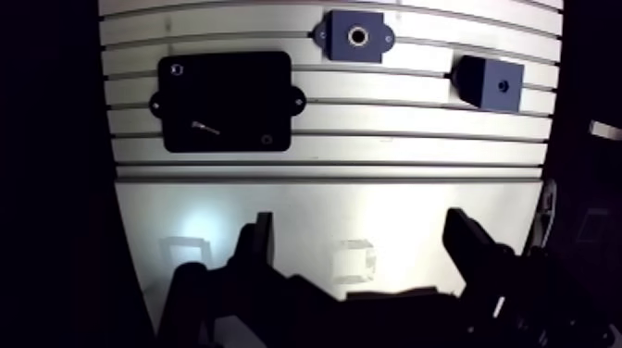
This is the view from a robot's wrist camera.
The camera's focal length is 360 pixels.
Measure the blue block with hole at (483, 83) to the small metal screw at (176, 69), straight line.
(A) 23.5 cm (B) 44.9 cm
B
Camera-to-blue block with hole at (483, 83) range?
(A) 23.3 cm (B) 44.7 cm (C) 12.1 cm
B
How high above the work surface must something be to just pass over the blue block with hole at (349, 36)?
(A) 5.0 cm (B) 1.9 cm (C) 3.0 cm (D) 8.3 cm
C
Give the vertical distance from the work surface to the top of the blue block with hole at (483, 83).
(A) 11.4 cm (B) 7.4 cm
B
